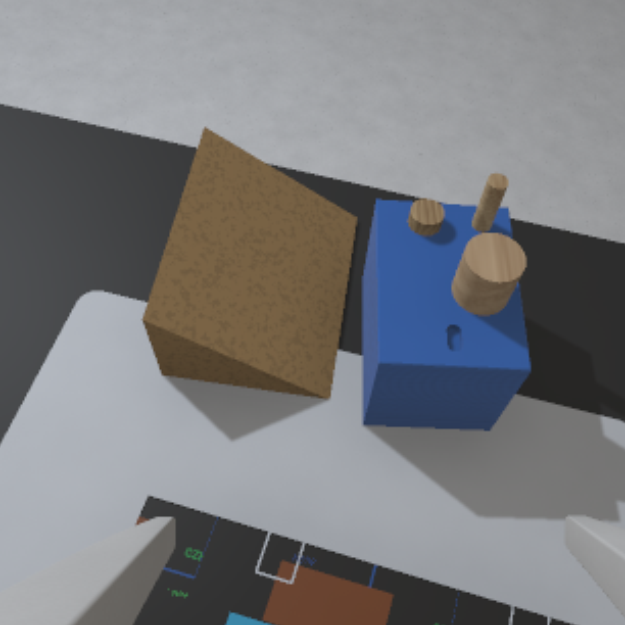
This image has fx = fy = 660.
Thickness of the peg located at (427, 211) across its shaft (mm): 17 millimeters
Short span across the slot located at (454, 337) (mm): 7 millimeters
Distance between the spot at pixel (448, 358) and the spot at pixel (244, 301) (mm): 115 millimeters
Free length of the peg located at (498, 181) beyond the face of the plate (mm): 30 millimeters
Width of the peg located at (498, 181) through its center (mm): 10 millimeters
